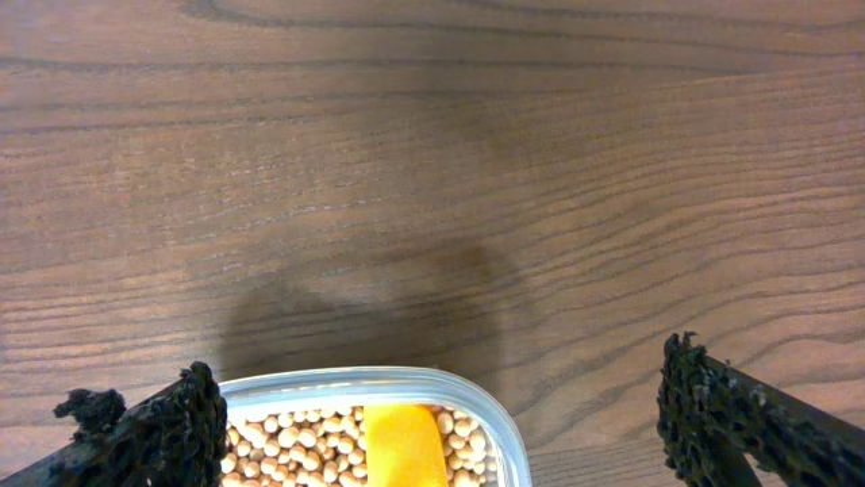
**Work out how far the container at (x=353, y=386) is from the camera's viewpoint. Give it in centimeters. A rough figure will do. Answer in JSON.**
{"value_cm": 16}

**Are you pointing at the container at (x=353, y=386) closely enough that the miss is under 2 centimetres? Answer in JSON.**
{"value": false}

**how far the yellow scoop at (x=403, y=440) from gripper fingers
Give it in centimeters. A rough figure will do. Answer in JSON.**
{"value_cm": 9}

